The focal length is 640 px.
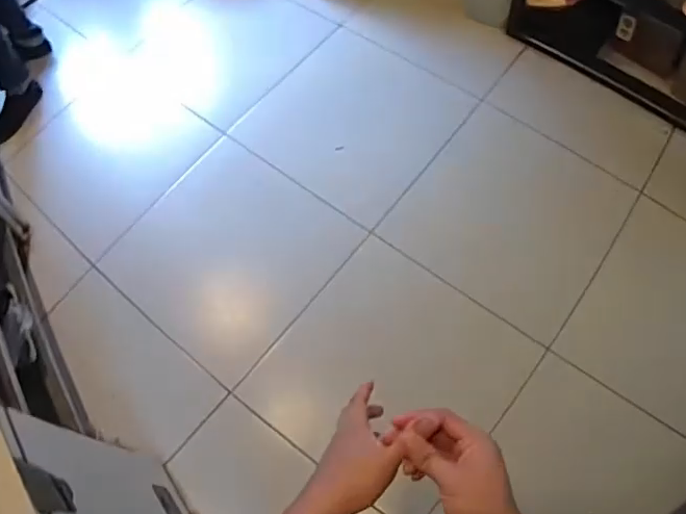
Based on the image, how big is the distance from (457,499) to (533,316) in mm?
1181

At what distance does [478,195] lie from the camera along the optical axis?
1.773 meters

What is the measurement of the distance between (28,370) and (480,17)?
5.638 feet

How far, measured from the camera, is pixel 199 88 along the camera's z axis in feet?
6.611

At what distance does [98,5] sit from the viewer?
2.237 metres

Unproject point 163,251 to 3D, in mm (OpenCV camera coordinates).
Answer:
(-504, -9, 1755)

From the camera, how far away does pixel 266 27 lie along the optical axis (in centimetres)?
209.4

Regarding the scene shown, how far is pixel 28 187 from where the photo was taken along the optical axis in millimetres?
1906

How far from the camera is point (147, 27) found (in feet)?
7.034

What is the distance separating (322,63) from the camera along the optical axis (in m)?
1.982

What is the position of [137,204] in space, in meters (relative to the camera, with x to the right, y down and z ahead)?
(-0.612, -0.146, 1.834)

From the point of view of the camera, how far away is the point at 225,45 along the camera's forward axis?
6.868 feet

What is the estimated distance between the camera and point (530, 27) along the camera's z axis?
1.921 meters

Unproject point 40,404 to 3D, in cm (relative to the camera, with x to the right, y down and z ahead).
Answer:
(-73.7, 38.3, 142.6)

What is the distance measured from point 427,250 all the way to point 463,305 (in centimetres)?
17.6
